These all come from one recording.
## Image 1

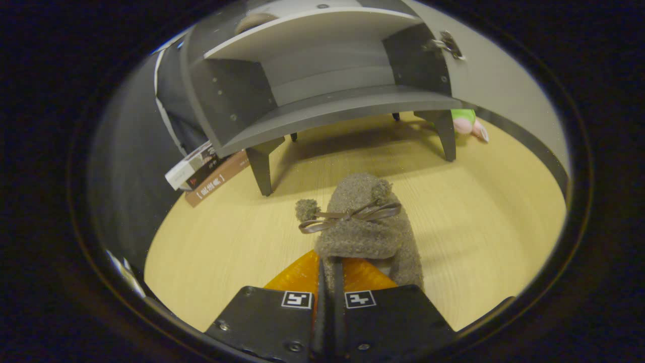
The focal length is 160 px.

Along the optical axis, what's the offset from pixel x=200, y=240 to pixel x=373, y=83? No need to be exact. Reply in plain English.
It's 13cm farther away.
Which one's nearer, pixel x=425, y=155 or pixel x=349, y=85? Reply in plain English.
I'd say pixel x=425, y=155.
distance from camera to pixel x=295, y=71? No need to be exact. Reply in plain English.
Approximately 35cm.
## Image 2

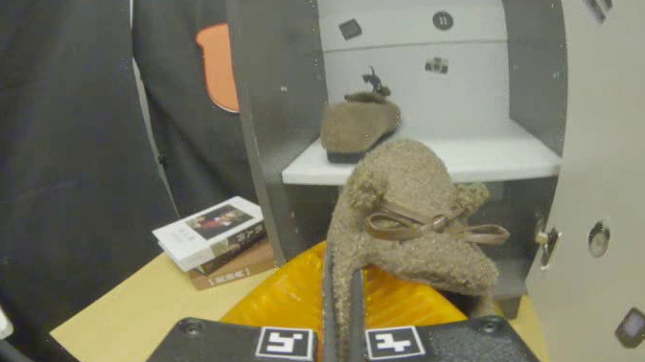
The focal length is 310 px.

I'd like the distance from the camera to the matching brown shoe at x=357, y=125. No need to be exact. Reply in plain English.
Somewhere near 39cm.
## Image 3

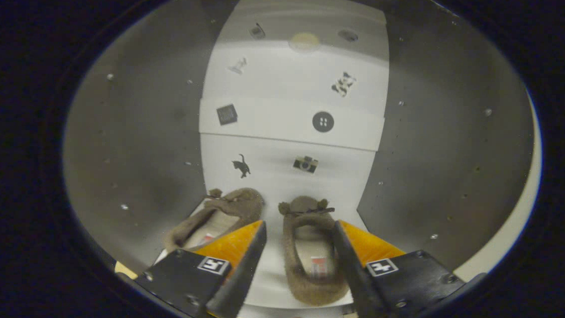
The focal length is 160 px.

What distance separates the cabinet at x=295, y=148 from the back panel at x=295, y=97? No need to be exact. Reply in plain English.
It's about 10cm.
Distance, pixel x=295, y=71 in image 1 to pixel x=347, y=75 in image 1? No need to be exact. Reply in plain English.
Around 15cm.
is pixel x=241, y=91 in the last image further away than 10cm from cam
Yes.
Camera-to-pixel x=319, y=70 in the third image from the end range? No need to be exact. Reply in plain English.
35cm.
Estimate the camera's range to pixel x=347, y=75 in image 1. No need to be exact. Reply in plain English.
Its depth is about 36cm.
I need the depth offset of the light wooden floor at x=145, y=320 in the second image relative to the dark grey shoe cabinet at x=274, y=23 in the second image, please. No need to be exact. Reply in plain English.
Looks like 15cm.
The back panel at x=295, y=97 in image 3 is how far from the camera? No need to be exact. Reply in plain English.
It's about 25cm away.
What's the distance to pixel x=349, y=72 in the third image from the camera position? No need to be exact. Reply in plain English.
23cm from the camera.
